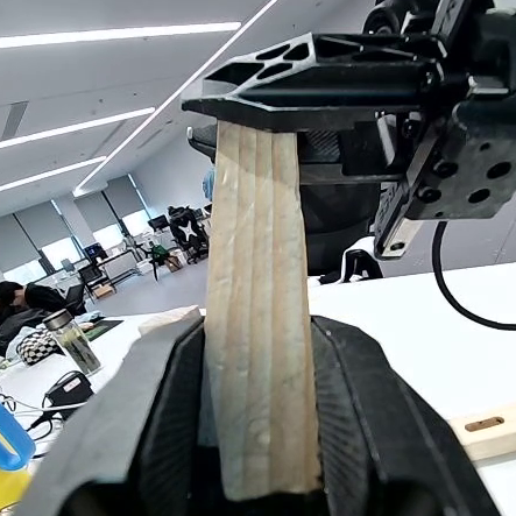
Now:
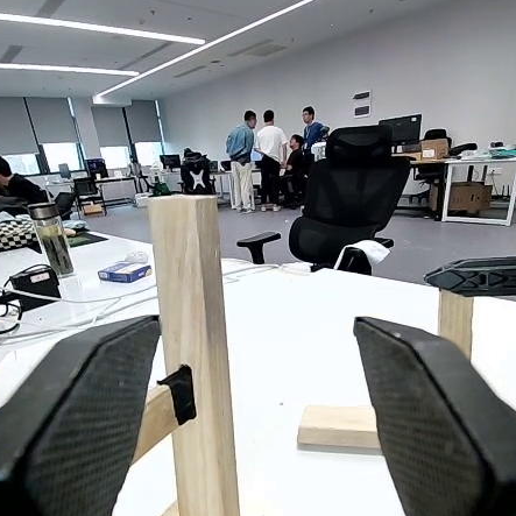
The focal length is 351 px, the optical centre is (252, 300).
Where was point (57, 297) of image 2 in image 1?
[93, 396]
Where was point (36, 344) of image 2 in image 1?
hidden
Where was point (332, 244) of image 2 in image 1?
[331, 251]
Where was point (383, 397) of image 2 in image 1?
on the gripper
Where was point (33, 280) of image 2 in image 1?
[66, 389]
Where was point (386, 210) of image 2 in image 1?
[371, 198]
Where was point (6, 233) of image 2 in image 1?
[31, 347]
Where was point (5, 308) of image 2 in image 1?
[49, 423]
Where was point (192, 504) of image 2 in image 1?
out of view
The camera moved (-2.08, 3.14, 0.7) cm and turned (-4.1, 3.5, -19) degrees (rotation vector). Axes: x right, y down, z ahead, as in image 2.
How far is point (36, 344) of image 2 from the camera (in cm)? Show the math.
In image 1: hidden, so can't triangulate
Estimated depth ≈ 57.3 cm
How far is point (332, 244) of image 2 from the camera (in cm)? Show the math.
In image 1: (331, 251)
Lens distortion: small
With the camera's turn undone = (331, 251) rotated by (4.1, -3.5, 19) degrees = (325, 251)
Parallax in x = 325 - 332 = -7 px, too small to triangulate
Estimated depth ≈ 153.2 cm
